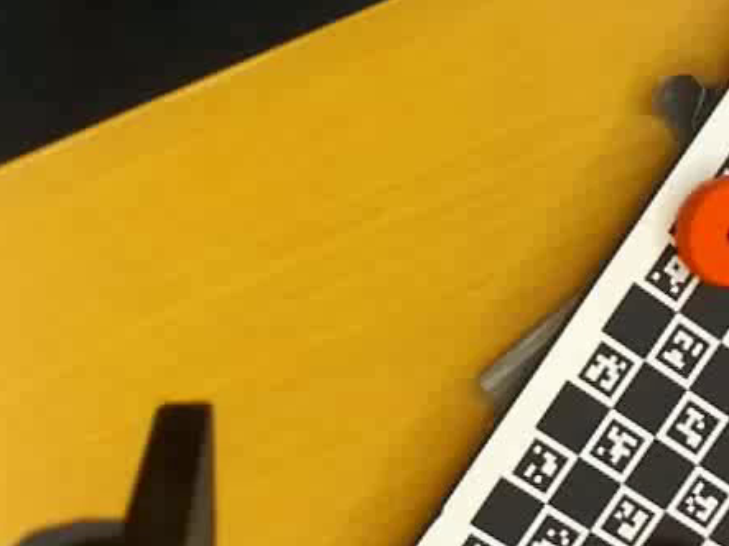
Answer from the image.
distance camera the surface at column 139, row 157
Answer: 40.4cm.
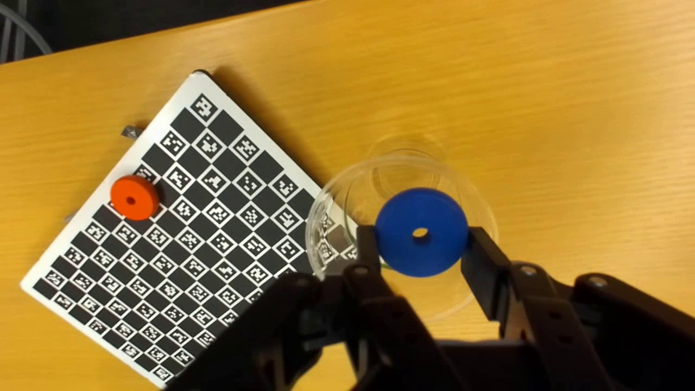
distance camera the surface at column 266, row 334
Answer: 9.6cm.
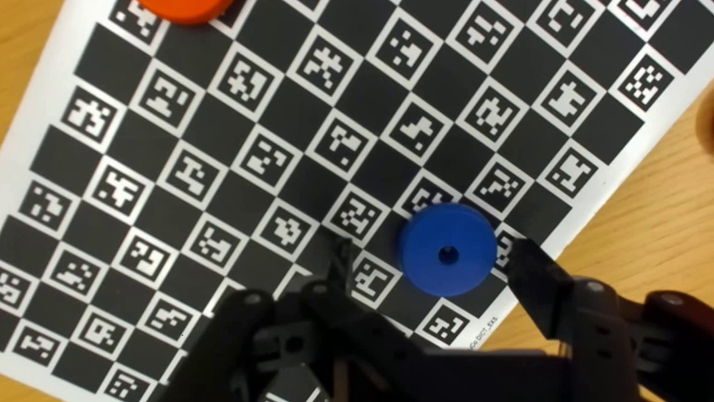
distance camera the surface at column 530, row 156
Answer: 15.5cm.
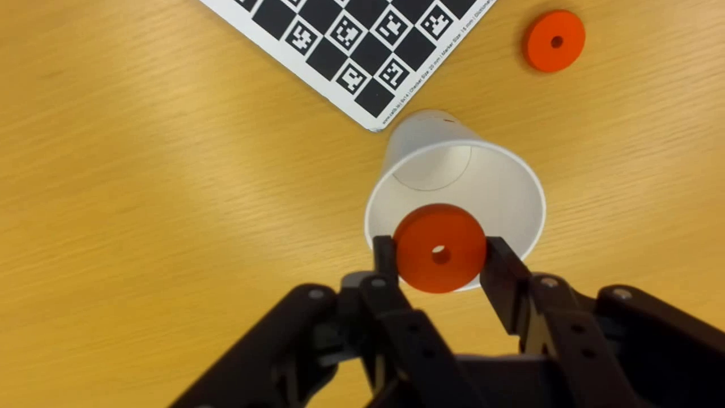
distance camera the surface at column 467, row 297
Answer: 37.2cm.
